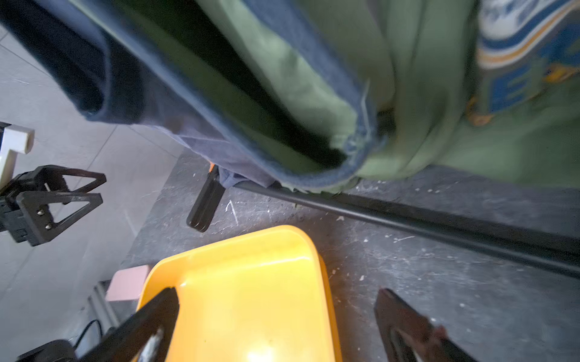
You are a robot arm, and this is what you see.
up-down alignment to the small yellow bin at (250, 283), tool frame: 20.6 centimeters down.
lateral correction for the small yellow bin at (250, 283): Left.
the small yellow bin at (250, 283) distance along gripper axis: 17.0 centimeters.
